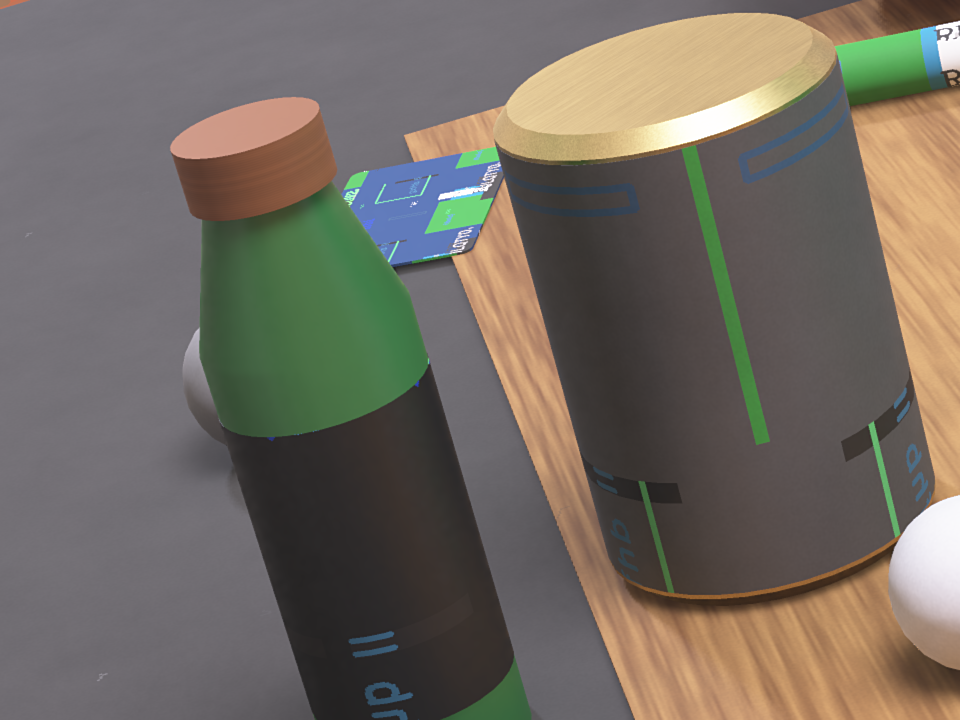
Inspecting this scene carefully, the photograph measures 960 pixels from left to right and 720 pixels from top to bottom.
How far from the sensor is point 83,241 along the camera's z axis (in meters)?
1.060

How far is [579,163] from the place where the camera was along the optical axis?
2.212 ft

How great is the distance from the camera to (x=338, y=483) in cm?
65.0

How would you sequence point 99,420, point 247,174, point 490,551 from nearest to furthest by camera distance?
point 247,174 → point 490,551 → point 99,420

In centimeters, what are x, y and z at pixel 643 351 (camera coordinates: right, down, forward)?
(3.4, -0.2, 68.8)

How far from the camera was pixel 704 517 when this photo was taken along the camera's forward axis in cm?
70.1

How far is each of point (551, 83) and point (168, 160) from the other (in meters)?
0.422

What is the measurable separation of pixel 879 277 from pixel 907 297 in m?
0.140

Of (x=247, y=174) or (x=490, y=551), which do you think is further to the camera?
(x=490, y=551)

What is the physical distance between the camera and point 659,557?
712 millimetres

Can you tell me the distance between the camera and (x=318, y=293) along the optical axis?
0.641 metres

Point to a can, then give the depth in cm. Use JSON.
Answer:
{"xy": [718, 306], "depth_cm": 68.0}

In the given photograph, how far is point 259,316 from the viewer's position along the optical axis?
64.2 cm

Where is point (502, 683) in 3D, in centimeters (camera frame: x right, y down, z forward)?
(0.5, 6.6, 68.0)

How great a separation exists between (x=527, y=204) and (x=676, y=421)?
55 mm

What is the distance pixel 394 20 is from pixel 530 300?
314 millimetres

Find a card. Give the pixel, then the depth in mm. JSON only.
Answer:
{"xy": [426, 204], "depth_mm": 999}

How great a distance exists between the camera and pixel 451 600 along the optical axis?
0.666 meters

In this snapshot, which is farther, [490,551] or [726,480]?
[490,551]
